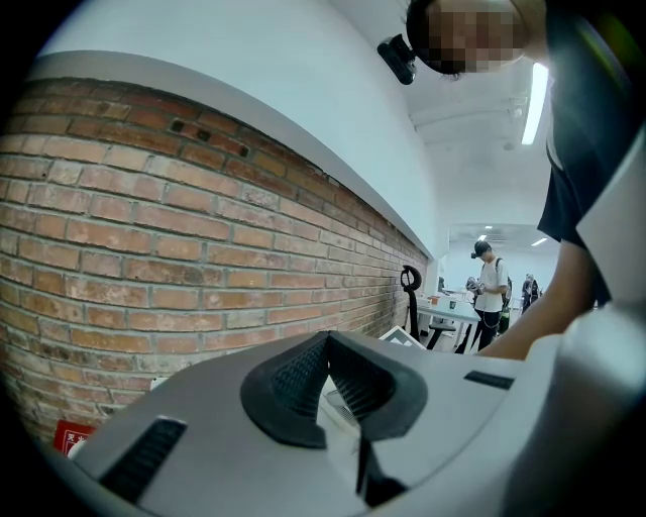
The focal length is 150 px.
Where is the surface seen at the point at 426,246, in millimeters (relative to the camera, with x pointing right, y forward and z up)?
(1133, 1510, 116)

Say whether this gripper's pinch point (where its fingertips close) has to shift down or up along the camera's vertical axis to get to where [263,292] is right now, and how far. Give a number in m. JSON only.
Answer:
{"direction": "down", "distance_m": 0.050}

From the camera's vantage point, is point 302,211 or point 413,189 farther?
point 413,189

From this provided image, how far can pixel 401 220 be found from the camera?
0.874 meters

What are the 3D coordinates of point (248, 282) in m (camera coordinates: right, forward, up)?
(-0.210, 0.394, -0.069)

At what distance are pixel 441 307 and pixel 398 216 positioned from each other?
4.233ft

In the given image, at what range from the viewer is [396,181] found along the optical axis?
0.761 metres

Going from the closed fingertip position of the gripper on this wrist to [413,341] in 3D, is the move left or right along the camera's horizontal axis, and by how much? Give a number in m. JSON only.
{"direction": "right", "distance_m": 0.131}

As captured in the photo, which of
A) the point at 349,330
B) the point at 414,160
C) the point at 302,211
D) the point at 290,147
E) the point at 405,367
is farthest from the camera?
the point at 414,160

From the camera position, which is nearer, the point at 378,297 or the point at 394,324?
the point at 378,297

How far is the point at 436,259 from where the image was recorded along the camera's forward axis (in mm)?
2340

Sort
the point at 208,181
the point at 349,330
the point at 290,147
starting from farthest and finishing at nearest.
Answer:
the point at 349,330
the point at 290,147
the point at 208,181

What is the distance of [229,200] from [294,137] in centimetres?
24.5

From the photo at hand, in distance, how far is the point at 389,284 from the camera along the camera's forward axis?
1.106 m

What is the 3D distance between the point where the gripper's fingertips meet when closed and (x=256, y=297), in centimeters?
36.9

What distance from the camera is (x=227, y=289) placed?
0.353 m

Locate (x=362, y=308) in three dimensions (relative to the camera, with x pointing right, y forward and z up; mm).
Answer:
(221, 837, -295)

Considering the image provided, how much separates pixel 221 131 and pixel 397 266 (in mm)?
1340

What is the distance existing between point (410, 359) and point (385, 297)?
1.103 meters

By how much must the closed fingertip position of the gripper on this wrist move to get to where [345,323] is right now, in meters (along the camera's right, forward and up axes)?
(0.099, 0.618, -0.281)

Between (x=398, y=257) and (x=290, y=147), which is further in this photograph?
(x=398, y=257)

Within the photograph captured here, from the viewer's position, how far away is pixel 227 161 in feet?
1.058

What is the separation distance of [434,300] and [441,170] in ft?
7.908

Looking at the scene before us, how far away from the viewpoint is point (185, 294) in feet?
0.914

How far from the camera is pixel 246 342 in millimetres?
387

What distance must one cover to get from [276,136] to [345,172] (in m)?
0.257

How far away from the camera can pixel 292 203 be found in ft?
1.573
